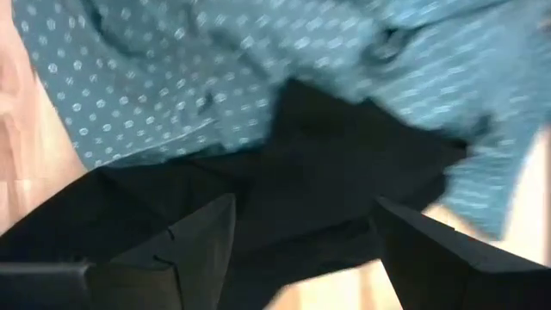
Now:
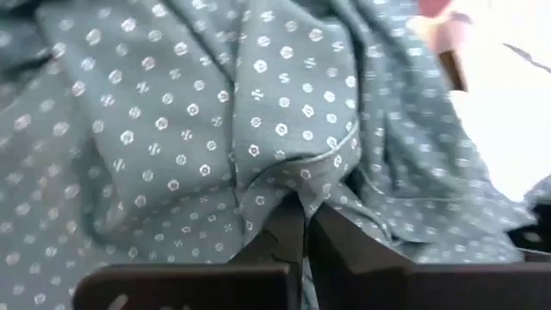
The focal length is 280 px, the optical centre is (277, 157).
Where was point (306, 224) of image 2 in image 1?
on the gripper
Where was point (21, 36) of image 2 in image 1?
out of view
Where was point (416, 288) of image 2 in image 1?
on the gripper
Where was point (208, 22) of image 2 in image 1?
out of view
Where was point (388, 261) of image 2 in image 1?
on the gripper
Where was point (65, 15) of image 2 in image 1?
out of view
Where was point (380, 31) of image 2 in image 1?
out of view
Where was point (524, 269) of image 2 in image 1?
on the gripper
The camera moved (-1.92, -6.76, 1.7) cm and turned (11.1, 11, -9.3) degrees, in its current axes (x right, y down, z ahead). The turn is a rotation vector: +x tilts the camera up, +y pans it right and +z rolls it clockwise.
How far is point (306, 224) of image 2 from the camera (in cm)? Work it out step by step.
Same point in image 1: it moves with the camera, so can't triangulate
Depth by eye: about 8.9 cm
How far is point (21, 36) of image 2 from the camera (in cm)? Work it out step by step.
Same point in image 1: out of view, so can't triangulate
Depth by eye: about 10.9 cm
